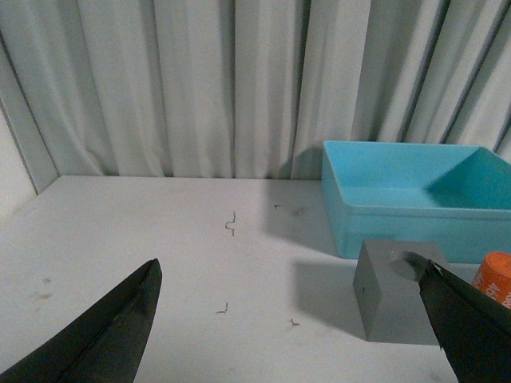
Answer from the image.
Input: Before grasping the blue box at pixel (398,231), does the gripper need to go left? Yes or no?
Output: no
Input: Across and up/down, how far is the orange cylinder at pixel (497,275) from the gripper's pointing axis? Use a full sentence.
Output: It's 26.1 cm to the right and 18.3 cm down in the gripper's frame.
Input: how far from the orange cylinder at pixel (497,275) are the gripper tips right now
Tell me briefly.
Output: I'd put it at 36.7 cm.
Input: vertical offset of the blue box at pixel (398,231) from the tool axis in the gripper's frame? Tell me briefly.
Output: Shift 19.4 cm down.
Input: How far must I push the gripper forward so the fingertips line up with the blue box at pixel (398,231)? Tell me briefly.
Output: I'd say 28.0 cm.
